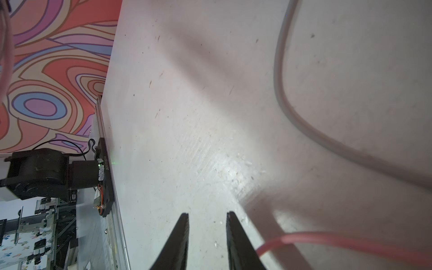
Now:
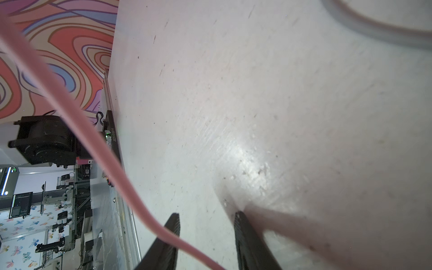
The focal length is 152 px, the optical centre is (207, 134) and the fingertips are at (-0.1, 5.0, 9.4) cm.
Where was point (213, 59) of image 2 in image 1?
[202, 118]
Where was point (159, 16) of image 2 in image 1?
[155, 66]
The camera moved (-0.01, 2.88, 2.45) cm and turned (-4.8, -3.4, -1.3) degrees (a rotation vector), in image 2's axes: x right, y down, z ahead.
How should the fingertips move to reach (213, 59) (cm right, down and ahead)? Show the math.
Same point in image 1: (202, 118)
Lens distortion: small
Without the rotation = (202, 118) rotated by (4.8, 3.4, 1.3) degrees = (212, 105)
Shift in y = 105 - 59 = 46 px
Pixels from centre = 105 - 134 = -29 px
Depth = (focal length * move down - pixels from centre * move ahead) / shift = (152 * 2.88 - (-29) * 2.45) / 46 = (437.76 - (-71.05)) / 46 = 508.81 / 46 = 11.1 cm
Right of the camera ~ 0.4 cm
Down from the camera ~ -5.1 cm
From the fingertips = (right, down, depth) - fingertips = (0.4, -5.1, 11.1) - (-0.1, 5.0, 9.4) = (0.5, -10.1, 1.7) cm
Would the fingertips close on that exact spot? no
